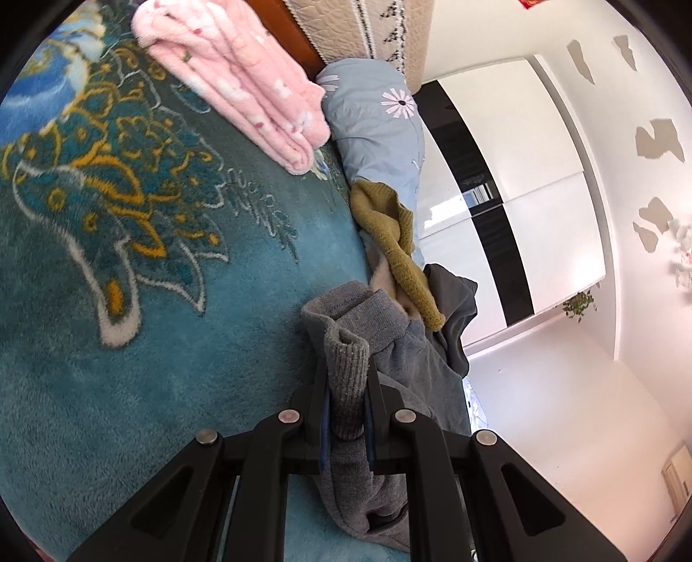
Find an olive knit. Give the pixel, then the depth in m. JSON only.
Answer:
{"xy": [389, 225], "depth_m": 0.525}

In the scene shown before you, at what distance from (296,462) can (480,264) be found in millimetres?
2091

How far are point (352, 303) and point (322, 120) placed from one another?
0.873 ft

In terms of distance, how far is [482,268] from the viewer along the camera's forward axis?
1852 mm

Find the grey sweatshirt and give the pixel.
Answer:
(397, 368)

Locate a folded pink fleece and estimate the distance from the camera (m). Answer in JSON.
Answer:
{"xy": [234, 82], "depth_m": 0.181}

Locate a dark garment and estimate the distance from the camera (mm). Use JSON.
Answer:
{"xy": [453, 311], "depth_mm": 547}

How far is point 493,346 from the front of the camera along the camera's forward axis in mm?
3494

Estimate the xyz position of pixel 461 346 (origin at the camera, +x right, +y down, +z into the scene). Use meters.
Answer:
(0.251, 0.109, 0.527)

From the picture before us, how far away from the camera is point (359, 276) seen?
0.41 metres

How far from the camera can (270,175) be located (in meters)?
0.25

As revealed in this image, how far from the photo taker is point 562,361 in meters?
2.52

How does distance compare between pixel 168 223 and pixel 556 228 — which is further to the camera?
pixel 556 228

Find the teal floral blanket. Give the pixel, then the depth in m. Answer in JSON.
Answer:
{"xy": [152, 281], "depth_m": 0.087}

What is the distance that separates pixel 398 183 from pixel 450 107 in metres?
1.37

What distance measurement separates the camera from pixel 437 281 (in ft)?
1.67

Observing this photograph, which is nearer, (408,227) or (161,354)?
(161,354)

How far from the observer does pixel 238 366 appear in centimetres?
11.8

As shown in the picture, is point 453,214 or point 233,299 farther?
point 453,214

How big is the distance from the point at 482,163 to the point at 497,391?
2.64m

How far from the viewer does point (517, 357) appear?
10.017ft

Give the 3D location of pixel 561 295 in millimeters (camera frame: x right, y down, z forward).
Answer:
(1927, -6, 1785)
